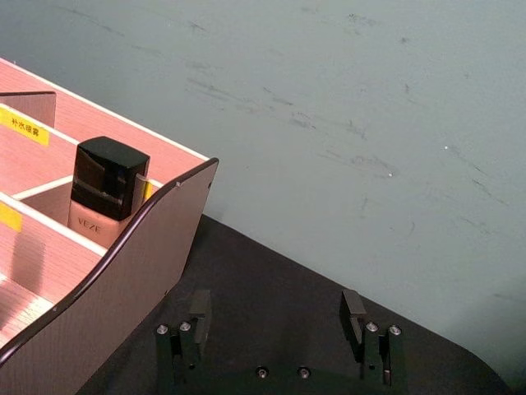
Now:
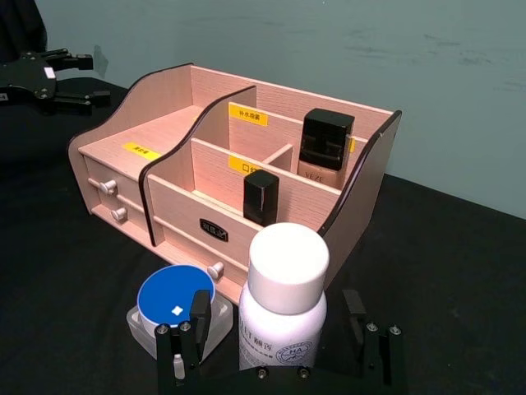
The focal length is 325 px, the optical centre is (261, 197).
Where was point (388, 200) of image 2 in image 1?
[209, 252]
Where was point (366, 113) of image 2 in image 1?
[181, 154]
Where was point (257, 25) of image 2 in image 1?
[92, 27]
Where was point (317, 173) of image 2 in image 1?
[93, 220]
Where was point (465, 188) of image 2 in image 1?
[289, 245]
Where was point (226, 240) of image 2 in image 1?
out of view
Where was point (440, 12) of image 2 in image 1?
[277, 69]
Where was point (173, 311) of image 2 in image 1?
out of view
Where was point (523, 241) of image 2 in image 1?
[328, 305]
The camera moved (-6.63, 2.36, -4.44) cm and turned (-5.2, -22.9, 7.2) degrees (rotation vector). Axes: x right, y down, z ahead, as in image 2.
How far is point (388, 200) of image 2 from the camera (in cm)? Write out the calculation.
In image 1: (209, 252)
Lens distortion: small
Without the rotation = (209, 252) rotated by (5.2, 22.9, -7.2) degrees = (346, 220)
Disparity in x = 346 - 388 = -42 px
Pixels from centre = 346 - 261 = 85 px
Depth = (focal length * move right - pixels from centre * move ahead) / disparity = (325 * (-6.63) - 85 * (-4.44)) / (-42) = (-2154.75 - (-377.4)) / (-42) = -1777.35 / (-42) = 42.3 cm
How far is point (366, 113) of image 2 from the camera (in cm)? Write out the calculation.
In image 1: (181, 154)
Lens distortion: small
Without the rotation = (181, 154) rotated by (5.2, 22.9, -7.2) degrees = (306, 127)
Disparity in x = 306 - 366 = -60 px
Pixels from centre = 306 - 261 = 45 px
Depth = (focal length * move right - pixels from centre * move ahead) / disparity = (325 * (-6.63) - 45 * (-4.44)) / (-60) = (-2154.75 - (-199.8)) / (-60) = -1954.95 / (-60) = 32.6 cm
